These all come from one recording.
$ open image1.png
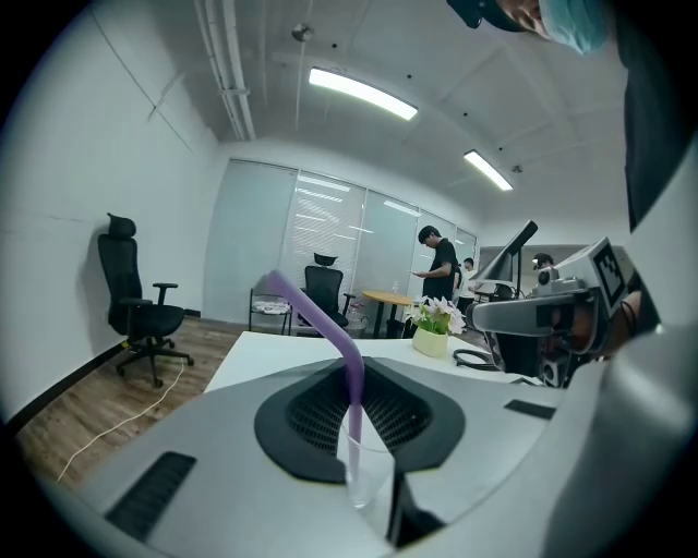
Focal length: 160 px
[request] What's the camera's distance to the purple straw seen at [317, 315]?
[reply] 0.3 ft.
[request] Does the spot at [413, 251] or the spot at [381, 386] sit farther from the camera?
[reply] The spot at [413, 251].
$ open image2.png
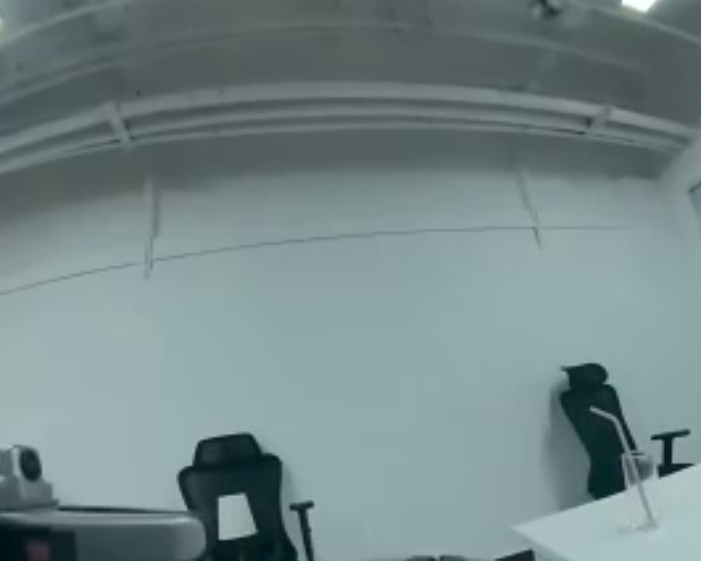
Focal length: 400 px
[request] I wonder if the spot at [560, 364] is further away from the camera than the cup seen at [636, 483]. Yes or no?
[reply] Yes.
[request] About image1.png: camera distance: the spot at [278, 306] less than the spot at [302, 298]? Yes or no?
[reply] No.
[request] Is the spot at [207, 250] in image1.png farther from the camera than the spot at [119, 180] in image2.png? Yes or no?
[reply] No.
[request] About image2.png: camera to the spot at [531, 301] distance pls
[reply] 7.8 ft.
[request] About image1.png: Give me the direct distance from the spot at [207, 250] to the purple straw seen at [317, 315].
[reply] 8.8 ft.
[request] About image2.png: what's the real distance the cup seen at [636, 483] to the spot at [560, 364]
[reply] 6.3 ft.
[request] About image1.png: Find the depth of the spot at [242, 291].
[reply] 6.8 ft.
